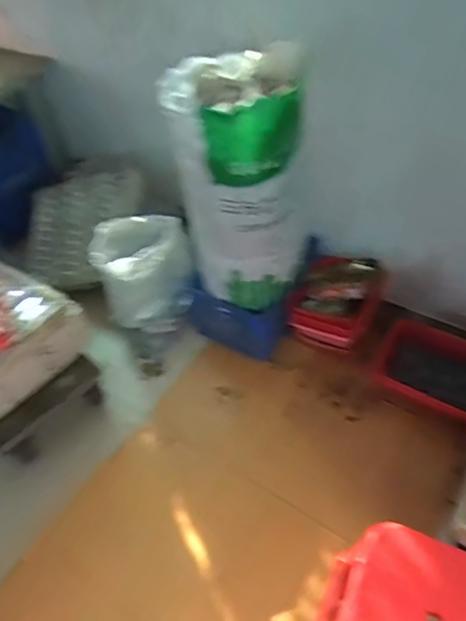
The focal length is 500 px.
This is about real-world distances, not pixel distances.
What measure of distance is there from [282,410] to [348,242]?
652mm

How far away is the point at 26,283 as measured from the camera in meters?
1.724

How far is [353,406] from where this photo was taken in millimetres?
1729

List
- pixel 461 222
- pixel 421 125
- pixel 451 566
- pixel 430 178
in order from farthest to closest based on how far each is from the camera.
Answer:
pixel 461 222
pixel 430 178
pixel 421 125
pixel 451 566

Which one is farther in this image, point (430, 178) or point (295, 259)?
point (295, 259)

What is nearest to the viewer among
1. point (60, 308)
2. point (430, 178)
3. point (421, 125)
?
point (421, 125)

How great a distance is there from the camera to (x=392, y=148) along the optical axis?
1264 mm

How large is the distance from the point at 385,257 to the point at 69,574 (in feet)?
4.698

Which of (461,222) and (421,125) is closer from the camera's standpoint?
(421,125)

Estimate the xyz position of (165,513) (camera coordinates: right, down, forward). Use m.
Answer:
(-0.207, 0.619, 1.520)

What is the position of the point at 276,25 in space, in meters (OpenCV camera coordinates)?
(0.110, -0.722, 1.259)

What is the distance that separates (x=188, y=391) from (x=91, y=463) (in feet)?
1.384

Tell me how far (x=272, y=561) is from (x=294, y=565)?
2.45 inches

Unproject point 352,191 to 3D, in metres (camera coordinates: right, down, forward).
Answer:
(0.371, -0.369, 1.544)

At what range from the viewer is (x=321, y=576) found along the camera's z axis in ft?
4.609

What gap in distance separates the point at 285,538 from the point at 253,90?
4.232 ft

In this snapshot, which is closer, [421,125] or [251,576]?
[421,125]

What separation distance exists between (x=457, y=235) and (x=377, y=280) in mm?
419

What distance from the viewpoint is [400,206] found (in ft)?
4.957

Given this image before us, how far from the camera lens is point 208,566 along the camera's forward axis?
1.420m

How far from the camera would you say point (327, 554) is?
1440 mm

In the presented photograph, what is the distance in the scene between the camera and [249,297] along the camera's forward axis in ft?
5.604

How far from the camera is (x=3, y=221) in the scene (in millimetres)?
2348
